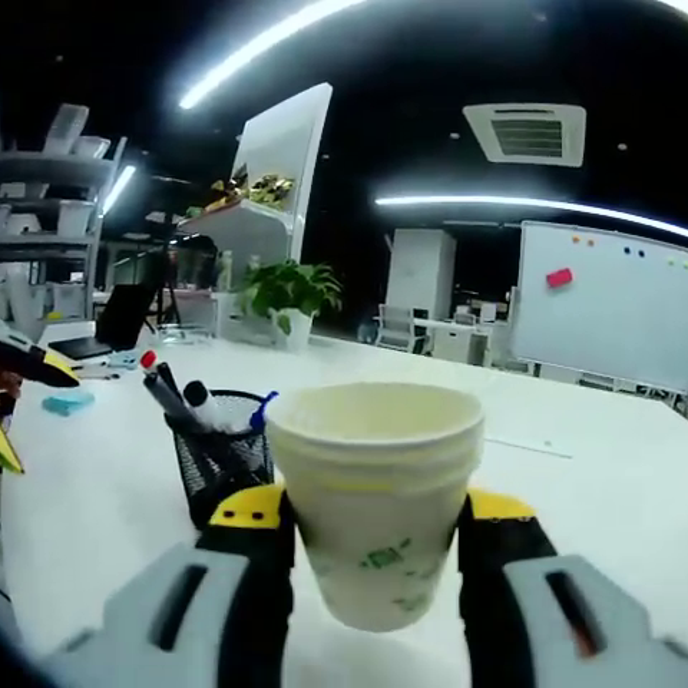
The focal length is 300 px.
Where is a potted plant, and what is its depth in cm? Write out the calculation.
Position in the image: (285, 293)
Opposite edges: (268, 318), (316, 265)
Apparent size = sqrt((316 - 268)^2 + (318 - 265)^2) = 72 px
True size: about 23.9 cm
Distance = focal length * true size / apparent size = 300 * 23.9 / 72 = 99.6 cm
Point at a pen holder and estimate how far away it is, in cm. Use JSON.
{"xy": [221, 465], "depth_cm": 16.8}
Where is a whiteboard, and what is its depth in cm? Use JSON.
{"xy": [622, 321], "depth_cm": 90.2}
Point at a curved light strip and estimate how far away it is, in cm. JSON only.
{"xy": [562, 207], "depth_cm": 305.3}
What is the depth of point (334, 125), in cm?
243.0
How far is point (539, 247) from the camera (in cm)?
108.1
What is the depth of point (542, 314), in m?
1.09
